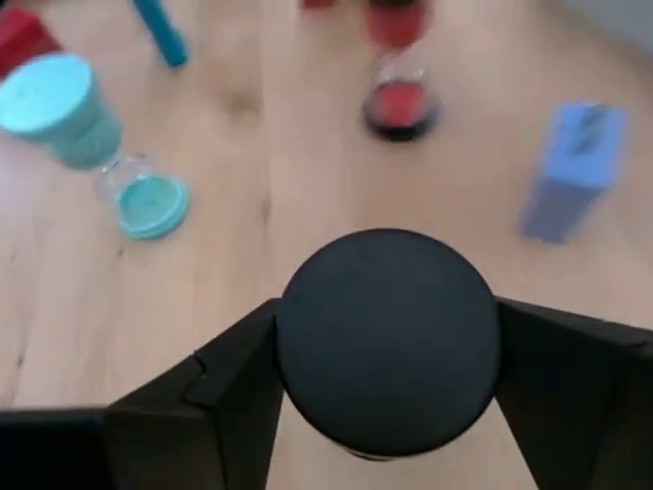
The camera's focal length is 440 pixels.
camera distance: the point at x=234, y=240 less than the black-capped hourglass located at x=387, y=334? no
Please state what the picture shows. The picture shows a close view of a round black object between dark gripper jaws, with several colorful items on a wooden surface beyond it.
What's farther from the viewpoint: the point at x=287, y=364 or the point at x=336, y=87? the point at x=336, y=87
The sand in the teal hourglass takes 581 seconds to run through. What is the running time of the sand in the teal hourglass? 581 seconds
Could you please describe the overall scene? A light wooden surface holds several blurred objects, including a teal hourglass, an hourglass with red contents and a blue block-shaped item. In the foreground, a dark gripper surrounds an object with a smooth, round black top.
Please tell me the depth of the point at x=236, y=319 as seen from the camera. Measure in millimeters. approximately 234 mm
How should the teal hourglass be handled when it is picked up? It should be gripped gently by its solid end caps, as the clear bulb may be fragile.
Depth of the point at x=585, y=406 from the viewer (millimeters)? approximately 63 mm
